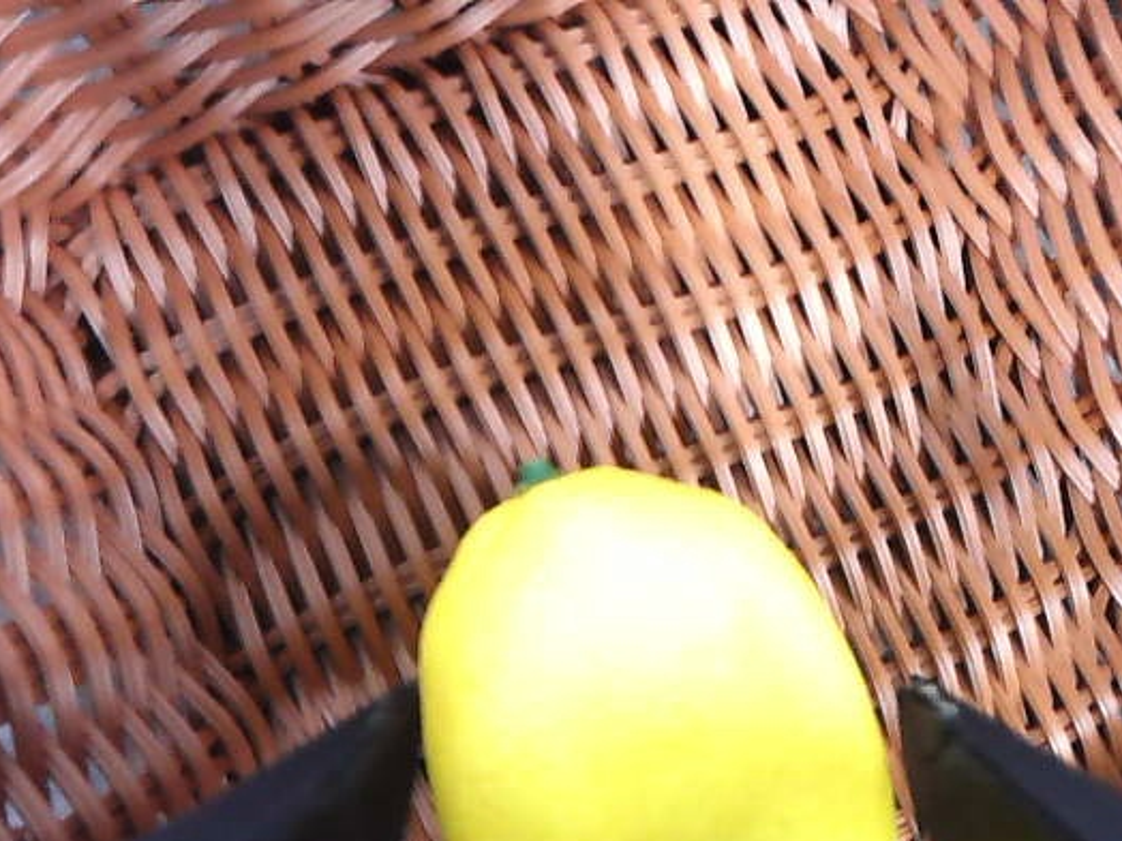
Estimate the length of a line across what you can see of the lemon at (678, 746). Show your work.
True span ≈ 5.3 cm
Edges: (425, 746), (885, 746)
Span in the image = 885 − 425 = 460 px
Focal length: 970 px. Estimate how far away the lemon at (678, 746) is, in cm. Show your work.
Depth = focal length × true span / span in the image = 970 × 5.3 / 460 = 11.2 cm
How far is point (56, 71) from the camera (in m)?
0.134
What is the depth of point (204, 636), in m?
0.148
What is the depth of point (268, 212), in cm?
15.4
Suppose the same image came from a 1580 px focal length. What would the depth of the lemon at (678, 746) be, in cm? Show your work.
Depth = focal length × true span / span in the image = 1580 × 5.3 / 460 = 18.2 cm
